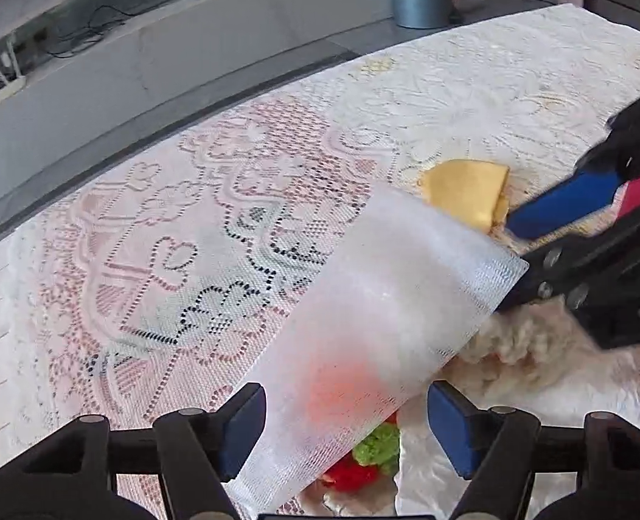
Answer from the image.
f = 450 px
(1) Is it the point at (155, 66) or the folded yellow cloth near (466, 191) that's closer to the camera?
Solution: The folded yellow cloth near (466, 191) is closest.
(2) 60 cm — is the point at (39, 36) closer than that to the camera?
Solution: No.
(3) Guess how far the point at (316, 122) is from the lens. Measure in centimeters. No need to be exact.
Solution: The depth is 40 cm.
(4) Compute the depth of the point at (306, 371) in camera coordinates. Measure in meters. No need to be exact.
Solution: Somewhere near 0.18 m.
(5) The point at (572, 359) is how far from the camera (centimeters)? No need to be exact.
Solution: Maybe 17 cm.
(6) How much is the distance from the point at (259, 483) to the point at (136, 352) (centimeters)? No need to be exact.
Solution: Close to 13 cm.
